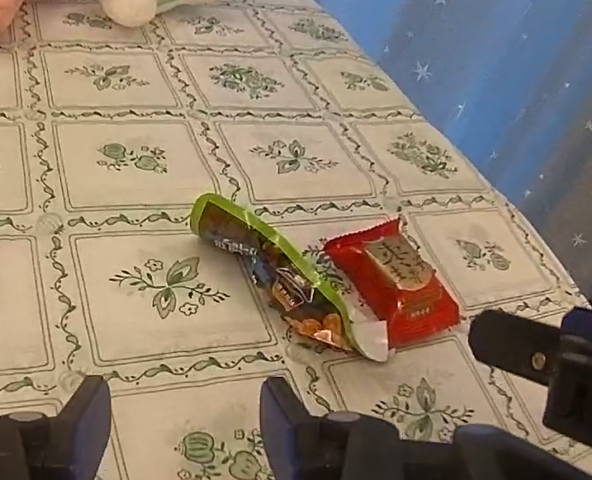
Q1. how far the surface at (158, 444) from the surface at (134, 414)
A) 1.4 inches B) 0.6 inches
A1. B) 0.6 inches

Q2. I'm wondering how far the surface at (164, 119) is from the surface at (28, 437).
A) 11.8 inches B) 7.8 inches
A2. A) 11.8 inches

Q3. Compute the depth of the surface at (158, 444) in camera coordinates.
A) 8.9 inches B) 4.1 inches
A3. A) 8.9 inches

